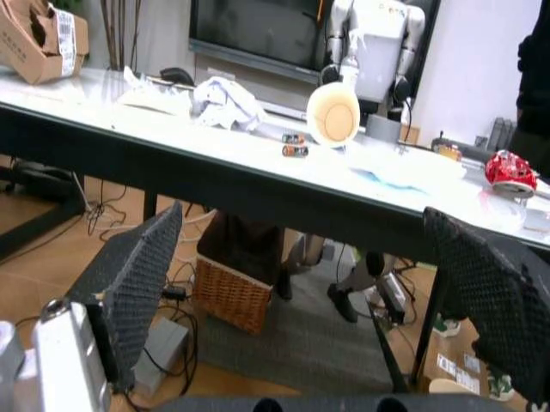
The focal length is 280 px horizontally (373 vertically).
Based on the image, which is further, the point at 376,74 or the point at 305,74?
the point at 305,74

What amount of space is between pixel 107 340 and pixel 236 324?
1085mm

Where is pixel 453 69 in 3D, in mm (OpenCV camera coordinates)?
(1554, -886, 2382)

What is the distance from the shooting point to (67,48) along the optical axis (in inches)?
17.65

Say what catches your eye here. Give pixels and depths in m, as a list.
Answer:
- cup (336,112): 0.484 m

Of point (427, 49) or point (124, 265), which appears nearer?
point (124, 265)

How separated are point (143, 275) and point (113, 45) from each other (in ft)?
8.838

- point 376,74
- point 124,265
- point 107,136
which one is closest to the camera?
point 124,265

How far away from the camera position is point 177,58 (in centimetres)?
250.1

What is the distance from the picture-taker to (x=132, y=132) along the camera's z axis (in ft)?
0.940

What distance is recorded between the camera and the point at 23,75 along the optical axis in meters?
0.367

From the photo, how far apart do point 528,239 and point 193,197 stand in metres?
0.346

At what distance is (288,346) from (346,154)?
785 mm

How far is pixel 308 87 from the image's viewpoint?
249.6 centimetres

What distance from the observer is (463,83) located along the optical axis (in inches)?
94.77

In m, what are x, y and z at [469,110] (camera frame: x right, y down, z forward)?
(1.748, -0.638, 2.456)

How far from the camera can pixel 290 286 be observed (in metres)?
1.366

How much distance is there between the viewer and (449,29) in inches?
91.08
